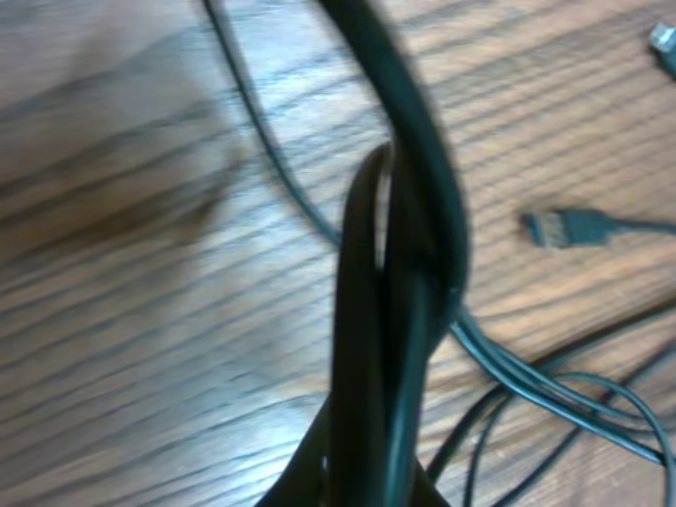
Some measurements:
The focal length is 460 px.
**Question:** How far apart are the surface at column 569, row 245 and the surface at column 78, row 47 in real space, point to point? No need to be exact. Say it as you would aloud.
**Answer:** One hundred seventy-two millimetres

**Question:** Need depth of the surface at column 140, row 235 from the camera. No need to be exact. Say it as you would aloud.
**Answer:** One hundred twenty-nine millimetres

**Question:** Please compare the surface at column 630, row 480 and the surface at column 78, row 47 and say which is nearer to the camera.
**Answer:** The surface at column 78, row 47

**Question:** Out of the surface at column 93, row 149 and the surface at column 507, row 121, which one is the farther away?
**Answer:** The surface at column 507, row 121

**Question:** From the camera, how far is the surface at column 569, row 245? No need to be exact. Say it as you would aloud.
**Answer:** One hundred seventy-three millimetres

